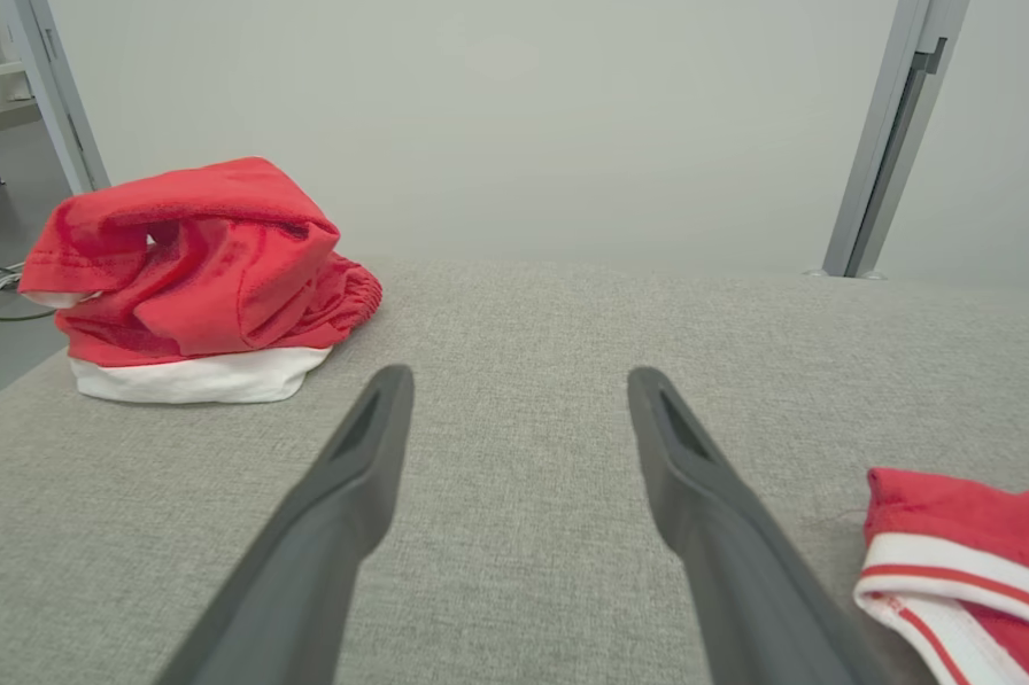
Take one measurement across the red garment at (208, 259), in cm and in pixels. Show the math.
Actual size ≈ 14.4 cm
Edge pixels: (22, 278), (332, 248)
Size in pixels = √((332 − 22)² + (278 − 248)²) = 311 px
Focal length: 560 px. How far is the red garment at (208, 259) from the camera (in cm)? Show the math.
Distance = focal length × actual size ÷ size in pixels = 560 × 14.4 ÷ 311 = 25.9 cm
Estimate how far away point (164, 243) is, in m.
0.28
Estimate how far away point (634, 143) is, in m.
0.65
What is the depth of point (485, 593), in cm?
18.8
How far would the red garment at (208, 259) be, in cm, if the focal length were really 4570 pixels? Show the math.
Distance = focal length × actual size ÷ size in pixels = 4570 × 14.4 ÷ 311 = 211.6 cm
